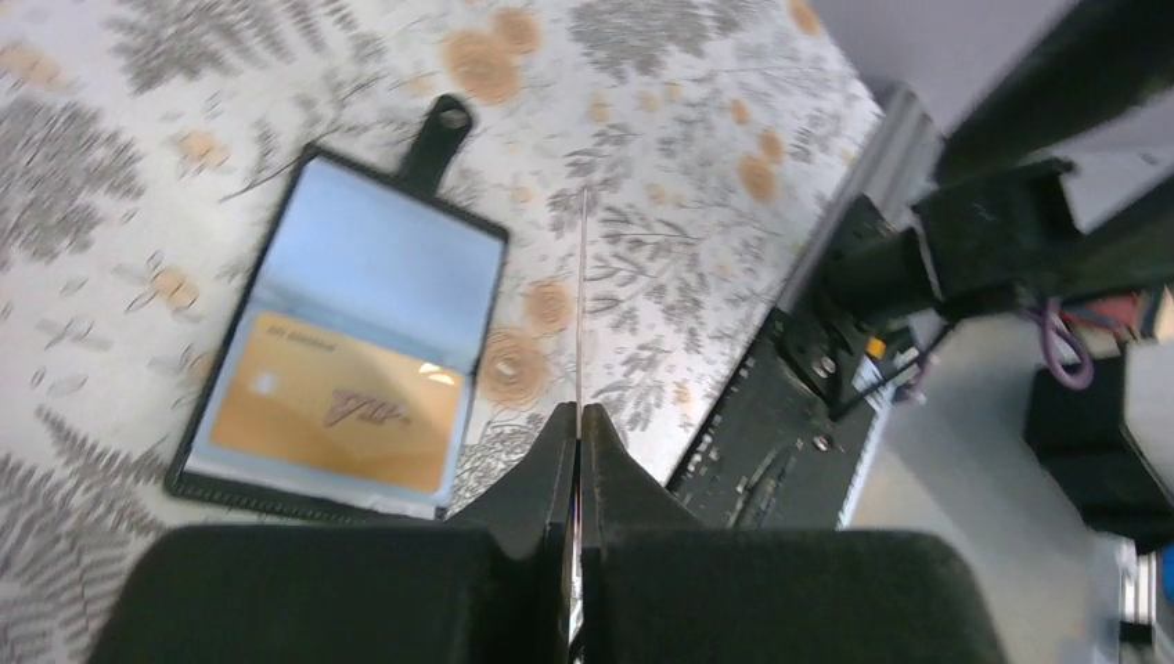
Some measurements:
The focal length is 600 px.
open gripper how much for the tan credit card near x=339, y=407?
=> 2.1 inches.
I need to know which of the black card holder near x=446, y=127 and the tan credit card near x=339, y=407 is farther from the camera.
=> The black card holder.
What is the length of the tan credit card near x=339, y=407 at its widest or tallest, whichever is longer?
=> 3.3 inches.
